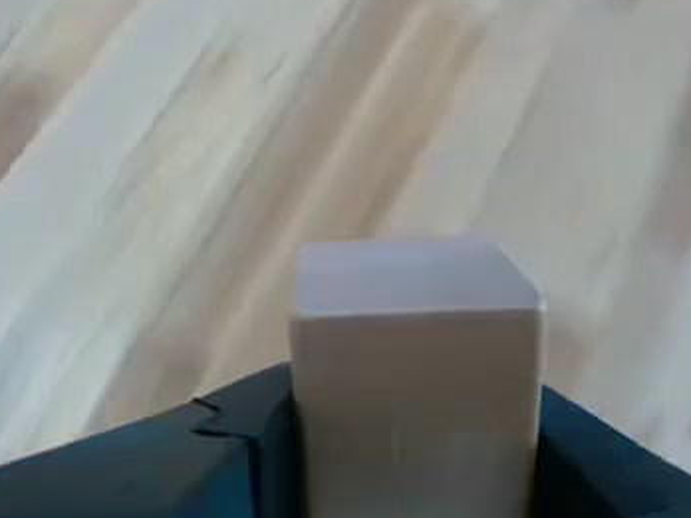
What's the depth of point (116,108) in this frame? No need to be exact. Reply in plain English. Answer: It's roughly 0.33 meters from the lens.
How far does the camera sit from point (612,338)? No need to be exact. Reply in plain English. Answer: I'd estimate 0.36 meters.
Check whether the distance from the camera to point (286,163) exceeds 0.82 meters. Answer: No.
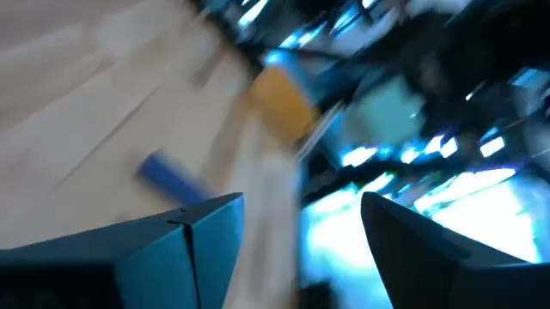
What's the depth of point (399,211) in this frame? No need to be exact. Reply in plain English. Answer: It's roughly 0.08 meters from the lens.
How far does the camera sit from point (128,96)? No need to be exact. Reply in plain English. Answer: I'd estimate 0.28 meters.
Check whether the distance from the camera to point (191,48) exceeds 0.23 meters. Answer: Yes.
